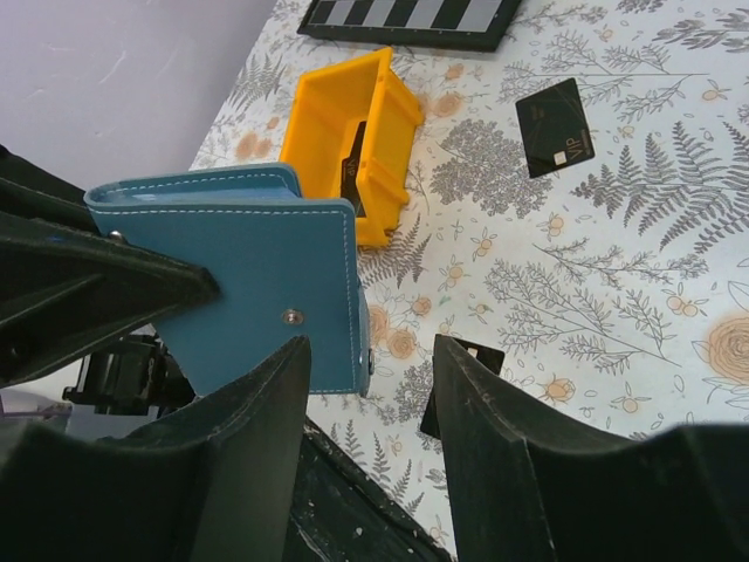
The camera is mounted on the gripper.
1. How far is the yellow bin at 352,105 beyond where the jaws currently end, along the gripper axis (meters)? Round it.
The remaining forward travel before the fingers are even with the yellow bin at 352,105 is 0.41 m.
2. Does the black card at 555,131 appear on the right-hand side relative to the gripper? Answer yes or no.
Yes.
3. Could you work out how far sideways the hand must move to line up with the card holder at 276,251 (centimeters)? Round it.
In the left-right direction, the card holder at 276,251 is displaced from the claw by 3 cm left.
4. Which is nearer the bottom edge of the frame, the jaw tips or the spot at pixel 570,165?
The jaw tips are nearer the bottom of the frame than the spot at pixel 570,165.
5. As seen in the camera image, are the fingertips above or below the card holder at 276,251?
The fingertips appear below the card holder at 276,251 in the camera image.
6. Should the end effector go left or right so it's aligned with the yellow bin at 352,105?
With the gripper as reference, the yellow bin at 352,105 sits to the left.
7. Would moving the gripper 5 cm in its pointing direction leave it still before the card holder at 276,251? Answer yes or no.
No.
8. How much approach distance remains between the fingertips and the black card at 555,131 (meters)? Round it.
Ignoring sideways offset, the black card at 555,131 is ahead of the fingertips along the approach axis by 0.28 m.
